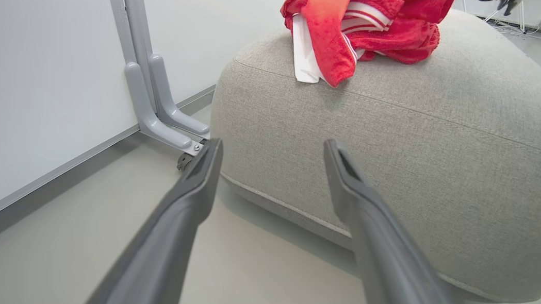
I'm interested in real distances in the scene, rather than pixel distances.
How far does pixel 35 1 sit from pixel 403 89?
56.9 centimetres

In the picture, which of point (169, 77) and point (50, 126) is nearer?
point (50, 126)

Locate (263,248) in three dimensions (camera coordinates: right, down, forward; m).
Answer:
(-0.012, 0.185, 0.499)

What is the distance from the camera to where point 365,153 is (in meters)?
0.321

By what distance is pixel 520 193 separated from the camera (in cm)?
27.3

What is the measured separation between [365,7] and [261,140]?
0.227 meters

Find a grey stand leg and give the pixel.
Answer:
(152, 100)

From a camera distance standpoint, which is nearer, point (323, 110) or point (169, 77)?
point (323, 110)

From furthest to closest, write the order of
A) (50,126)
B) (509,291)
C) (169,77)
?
1. (169,77)
2. (50,126)
3. (509,291)

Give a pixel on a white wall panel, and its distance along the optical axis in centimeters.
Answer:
(13,85), 38.3 centimeters

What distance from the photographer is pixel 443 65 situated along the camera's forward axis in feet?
1.112

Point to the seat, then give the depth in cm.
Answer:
(398, 126), 30.2 cm

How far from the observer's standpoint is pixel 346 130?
32.3cm

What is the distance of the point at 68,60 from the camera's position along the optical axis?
442 mm

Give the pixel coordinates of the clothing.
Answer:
[369,13]

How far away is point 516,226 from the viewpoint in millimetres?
285

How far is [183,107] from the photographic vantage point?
777mm

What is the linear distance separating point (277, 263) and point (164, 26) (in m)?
0.598

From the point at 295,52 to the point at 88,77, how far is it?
0.429m

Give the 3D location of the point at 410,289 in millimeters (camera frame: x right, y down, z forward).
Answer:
(31, 30, 57)

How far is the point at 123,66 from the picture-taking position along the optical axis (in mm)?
547
